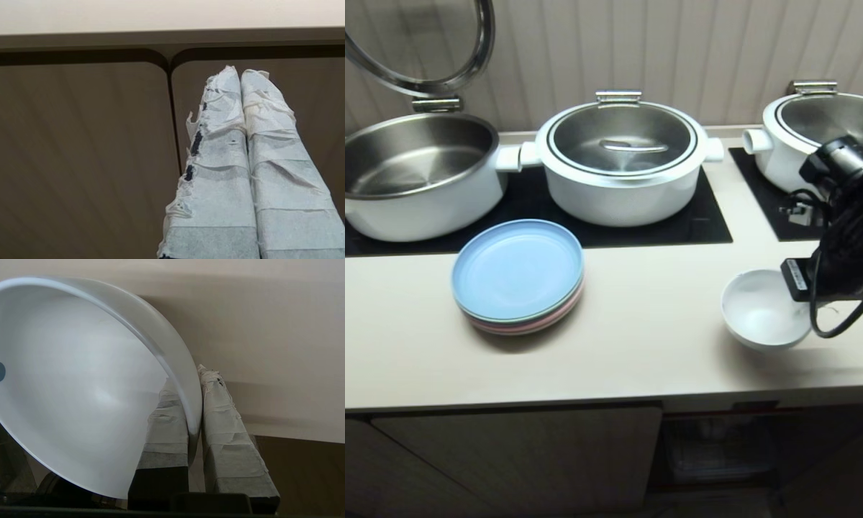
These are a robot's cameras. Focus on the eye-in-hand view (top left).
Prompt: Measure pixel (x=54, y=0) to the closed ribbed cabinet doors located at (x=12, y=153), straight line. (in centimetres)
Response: 21.7 cm

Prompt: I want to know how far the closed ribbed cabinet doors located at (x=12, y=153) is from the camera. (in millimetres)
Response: 494 mm

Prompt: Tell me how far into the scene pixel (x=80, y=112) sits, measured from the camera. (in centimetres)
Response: 41.9 cm

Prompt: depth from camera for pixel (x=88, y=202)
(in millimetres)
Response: 623 mm

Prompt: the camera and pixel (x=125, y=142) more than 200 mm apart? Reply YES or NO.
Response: YES

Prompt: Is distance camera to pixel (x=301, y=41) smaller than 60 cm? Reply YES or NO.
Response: YES

